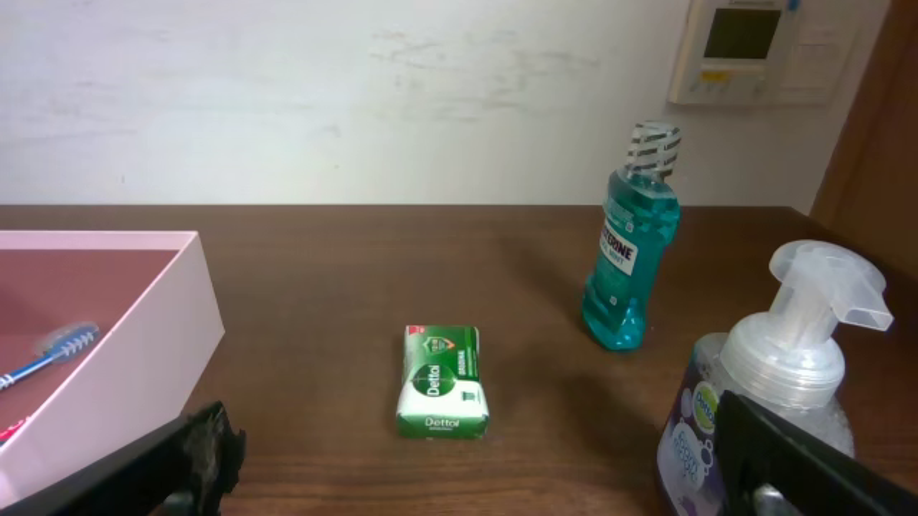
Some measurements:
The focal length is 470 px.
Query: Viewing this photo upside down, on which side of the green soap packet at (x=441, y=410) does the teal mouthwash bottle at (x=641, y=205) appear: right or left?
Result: left
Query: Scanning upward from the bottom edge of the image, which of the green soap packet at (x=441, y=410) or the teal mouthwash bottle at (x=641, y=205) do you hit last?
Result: the teal mouthwash bottle
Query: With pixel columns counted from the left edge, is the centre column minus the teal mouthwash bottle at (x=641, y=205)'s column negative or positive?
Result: negative
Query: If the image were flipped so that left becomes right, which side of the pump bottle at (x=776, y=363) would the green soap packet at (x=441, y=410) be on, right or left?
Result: right
